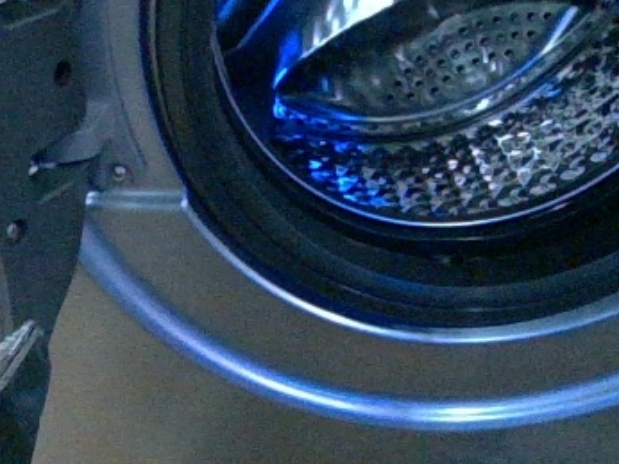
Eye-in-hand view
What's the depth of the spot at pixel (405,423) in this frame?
50.3 cm from the camera.
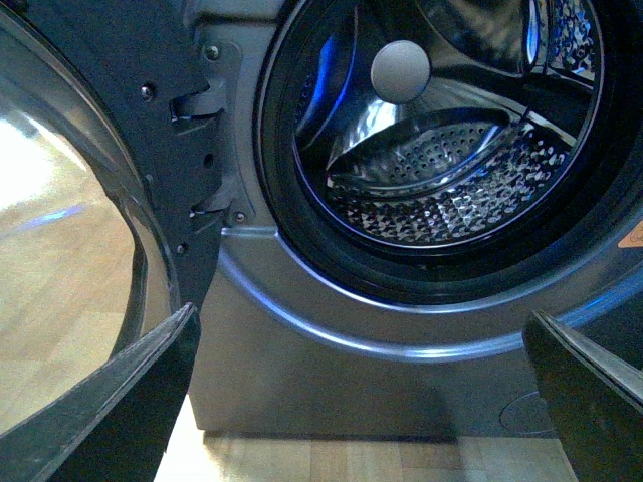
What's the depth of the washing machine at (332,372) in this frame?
53.0 cm from the camera.
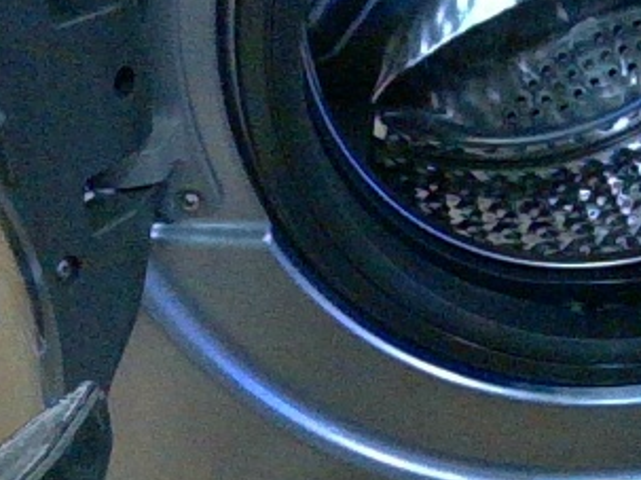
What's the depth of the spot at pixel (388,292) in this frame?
44.7 cm from the camera.
